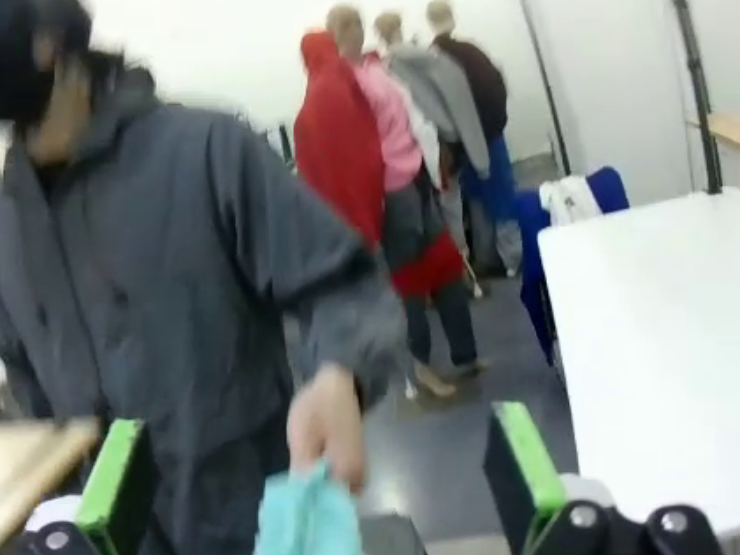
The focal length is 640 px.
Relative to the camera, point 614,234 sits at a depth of 58.2 inches.
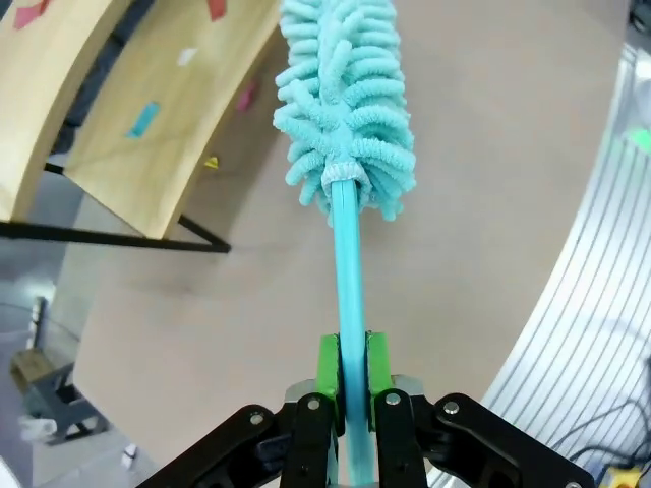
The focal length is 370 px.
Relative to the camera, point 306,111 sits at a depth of 5.2 inches.
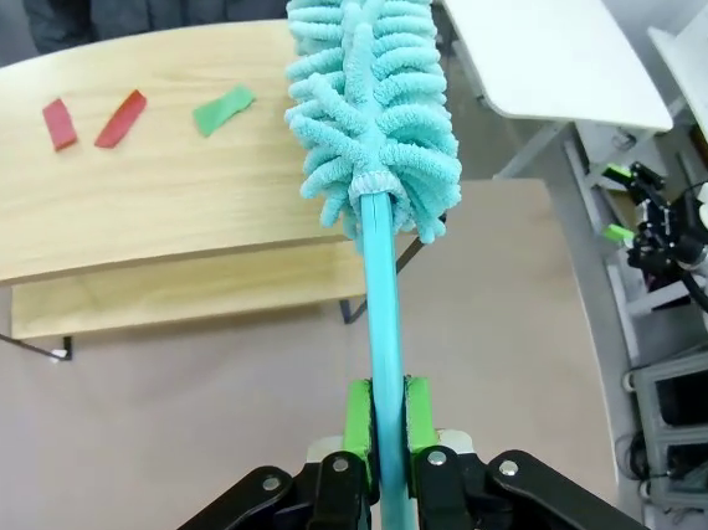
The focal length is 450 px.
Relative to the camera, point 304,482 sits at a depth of 4.0 inches.
